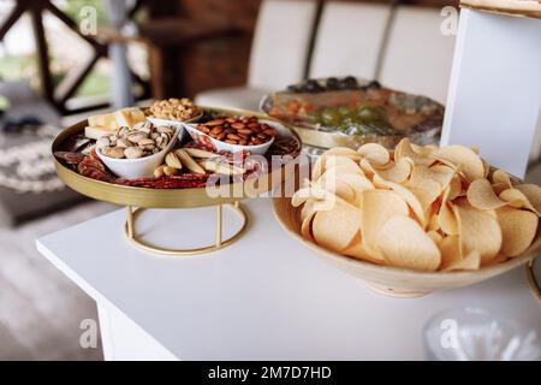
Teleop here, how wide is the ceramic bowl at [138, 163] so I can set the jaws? around 0.100 metres
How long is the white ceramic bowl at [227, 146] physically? around 0.119 metres
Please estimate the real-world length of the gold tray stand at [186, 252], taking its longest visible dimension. around 0.160 metres
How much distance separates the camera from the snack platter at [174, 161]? around 1.056 metres
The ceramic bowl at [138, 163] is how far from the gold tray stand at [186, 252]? around 0.131 metres
